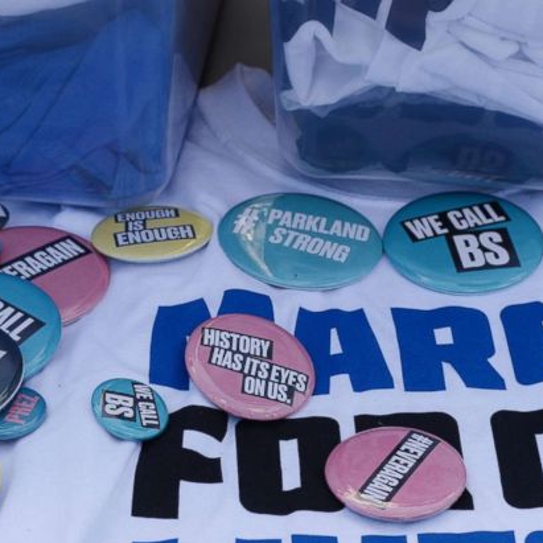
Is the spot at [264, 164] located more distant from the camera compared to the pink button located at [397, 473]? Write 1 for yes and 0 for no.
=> 1
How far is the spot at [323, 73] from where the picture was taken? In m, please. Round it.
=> About 0.84 meters from the camera.
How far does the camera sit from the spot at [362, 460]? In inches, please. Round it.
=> 30 inches, roughly.
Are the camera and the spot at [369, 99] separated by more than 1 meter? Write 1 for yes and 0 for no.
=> 0
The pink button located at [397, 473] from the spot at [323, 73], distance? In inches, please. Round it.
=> 8 inches
